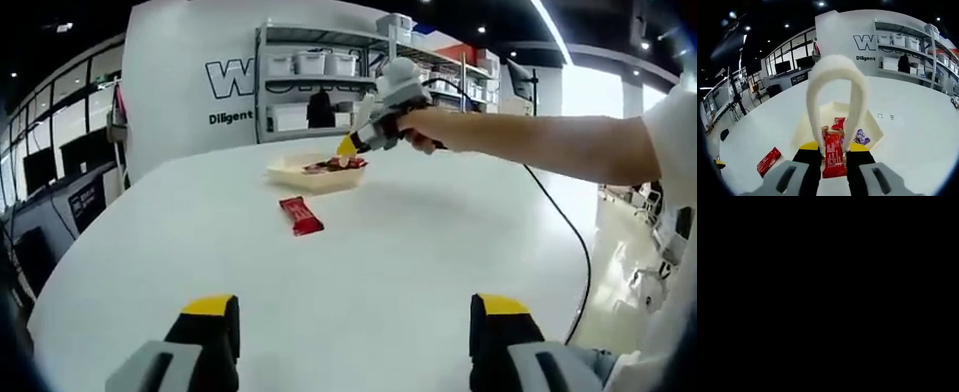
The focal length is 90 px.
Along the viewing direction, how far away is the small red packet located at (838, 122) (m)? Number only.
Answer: 0.22
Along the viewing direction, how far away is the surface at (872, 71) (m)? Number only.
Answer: 1.96
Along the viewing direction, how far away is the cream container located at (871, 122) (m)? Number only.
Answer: 0.20
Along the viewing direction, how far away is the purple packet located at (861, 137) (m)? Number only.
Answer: 0.17
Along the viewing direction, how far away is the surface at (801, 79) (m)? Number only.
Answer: 2.01
